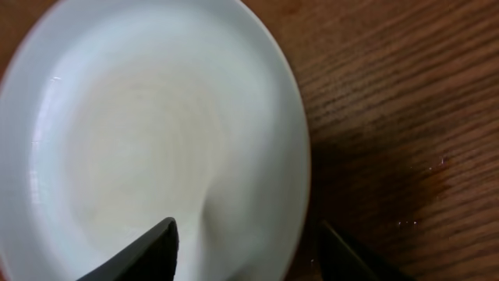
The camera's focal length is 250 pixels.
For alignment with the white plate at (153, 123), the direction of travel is left.
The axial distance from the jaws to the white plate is 5.6 centimetres.
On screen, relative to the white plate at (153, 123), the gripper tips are lower.
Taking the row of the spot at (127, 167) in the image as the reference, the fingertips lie below it.
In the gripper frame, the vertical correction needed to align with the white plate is 2.2 centimetres up.
